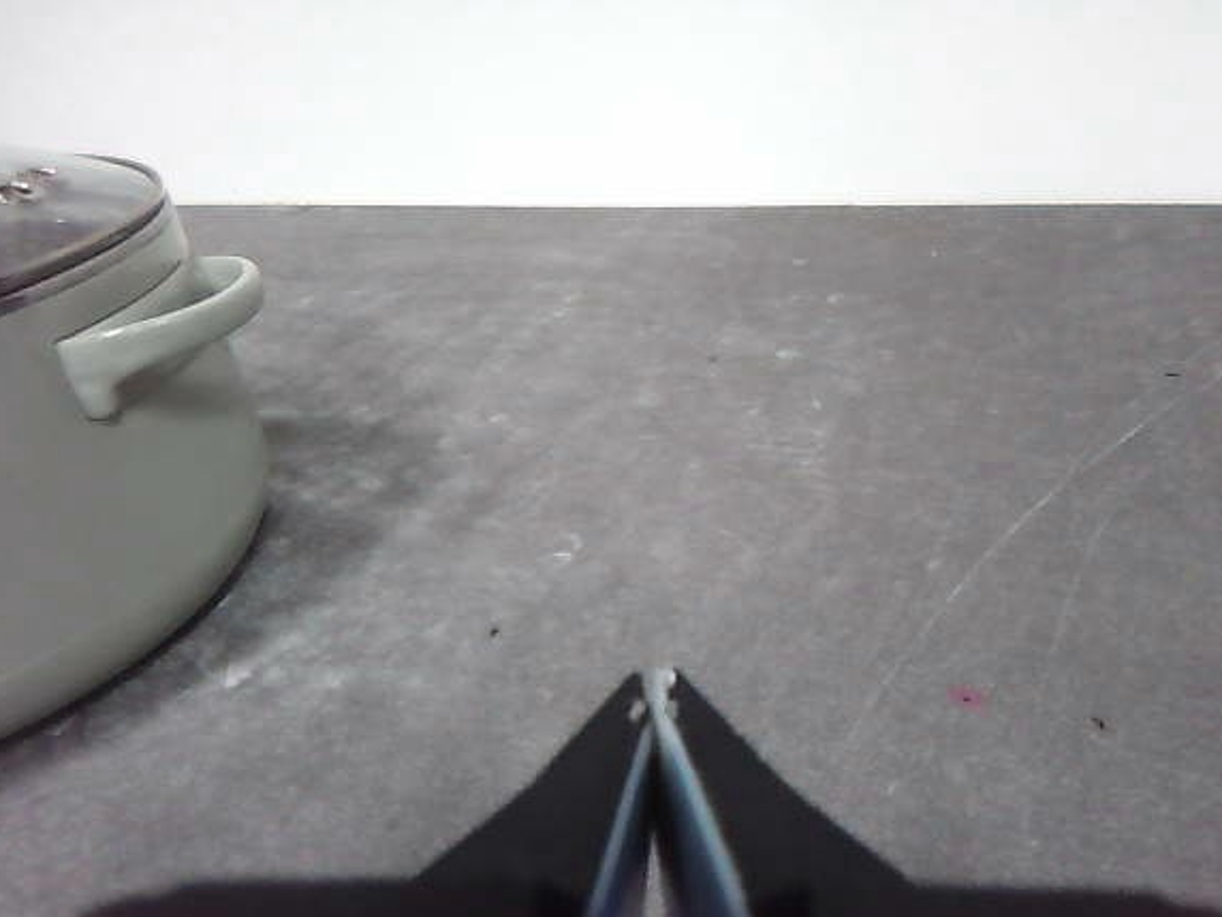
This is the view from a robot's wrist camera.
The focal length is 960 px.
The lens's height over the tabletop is 21.4 cm.
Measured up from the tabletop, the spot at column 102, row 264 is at 13.3 cm.
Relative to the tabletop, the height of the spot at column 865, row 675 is 0.0 cm.
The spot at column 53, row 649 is 3.9 cm above the tabletop.
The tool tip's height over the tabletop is 12.0 cm.
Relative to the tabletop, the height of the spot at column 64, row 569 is 6.0 cm.
